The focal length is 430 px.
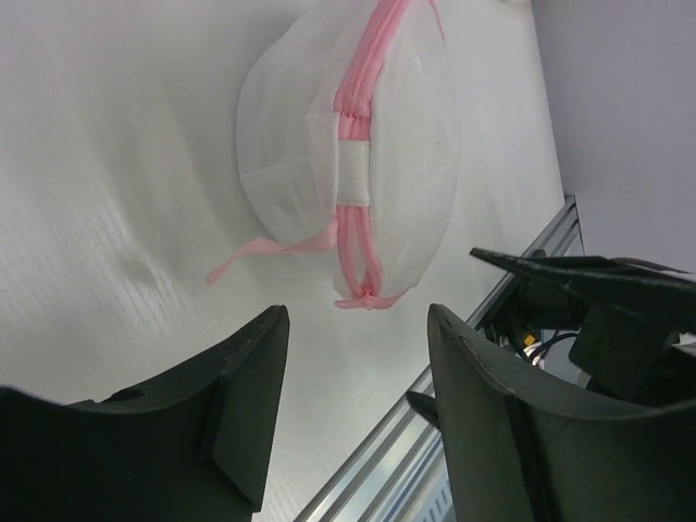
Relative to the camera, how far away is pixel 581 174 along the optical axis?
0.706 meters

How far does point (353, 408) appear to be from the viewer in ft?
0.997

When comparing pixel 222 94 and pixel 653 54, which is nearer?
pixel 222 94

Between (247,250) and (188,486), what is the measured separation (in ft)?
0.579

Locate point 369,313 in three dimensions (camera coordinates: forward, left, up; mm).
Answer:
(319, -12, -39)

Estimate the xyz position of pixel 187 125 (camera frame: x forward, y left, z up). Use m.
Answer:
(0.216, 0.085, 0.069)

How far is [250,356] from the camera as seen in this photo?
0.099 meters

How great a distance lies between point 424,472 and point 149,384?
34.0 cm

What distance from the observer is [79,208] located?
178 millimetres

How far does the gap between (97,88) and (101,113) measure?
1.1 cm

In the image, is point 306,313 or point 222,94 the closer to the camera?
point 222,94

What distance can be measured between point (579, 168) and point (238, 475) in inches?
29.83

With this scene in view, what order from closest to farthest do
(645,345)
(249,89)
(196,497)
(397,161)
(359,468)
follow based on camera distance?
1. (196,497)
2. (397,161)
3. (645,345)
4. (249,89)
5. (359,468)

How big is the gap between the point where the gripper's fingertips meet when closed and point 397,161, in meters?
0.067

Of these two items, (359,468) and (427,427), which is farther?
(427,427)

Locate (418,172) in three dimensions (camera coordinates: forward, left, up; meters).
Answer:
(0.189, -0.029, 0.040)

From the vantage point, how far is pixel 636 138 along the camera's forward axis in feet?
2.098

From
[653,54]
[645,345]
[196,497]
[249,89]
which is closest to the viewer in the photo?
[196,497]

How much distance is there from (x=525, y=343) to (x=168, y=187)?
45.5 cm

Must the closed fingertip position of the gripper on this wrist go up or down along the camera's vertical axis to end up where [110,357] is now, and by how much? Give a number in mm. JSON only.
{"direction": "down", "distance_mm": 23}

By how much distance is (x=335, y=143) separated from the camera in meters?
0.155

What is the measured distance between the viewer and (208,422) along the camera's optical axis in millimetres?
73

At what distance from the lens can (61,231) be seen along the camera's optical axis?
6.82 inches

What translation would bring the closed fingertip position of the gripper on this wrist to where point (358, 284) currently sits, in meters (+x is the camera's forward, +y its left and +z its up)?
(0.039, -0.001, 0.009)

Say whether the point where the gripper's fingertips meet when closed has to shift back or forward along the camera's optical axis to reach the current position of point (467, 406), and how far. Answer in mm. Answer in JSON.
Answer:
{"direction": "back", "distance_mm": 55}

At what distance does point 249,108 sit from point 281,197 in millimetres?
54

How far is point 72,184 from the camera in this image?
0.177 meters
